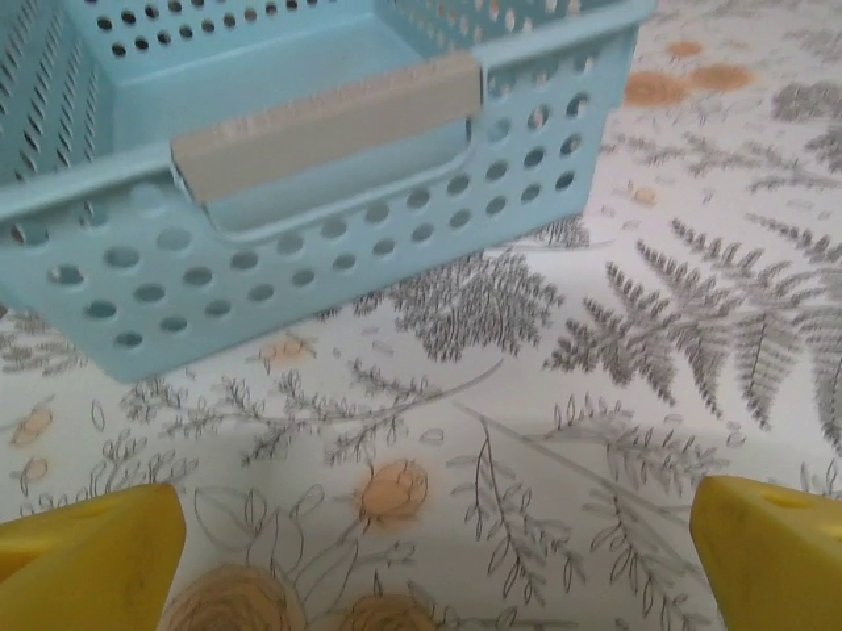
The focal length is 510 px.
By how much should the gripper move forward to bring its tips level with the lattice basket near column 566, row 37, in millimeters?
roughly 88 millimeters
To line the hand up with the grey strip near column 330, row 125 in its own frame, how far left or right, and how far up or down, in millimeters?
25 millimeters left, then 59 millimeters up
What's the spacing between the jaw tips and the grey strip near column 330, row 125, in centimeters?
roughly 9.2 centimeters
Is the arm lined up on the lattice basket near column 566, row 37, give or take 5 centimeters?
nope
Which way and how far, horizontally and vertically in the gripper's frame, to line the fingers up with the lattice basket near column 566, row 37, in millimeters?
36 millimeters right, then 80 millimeters up
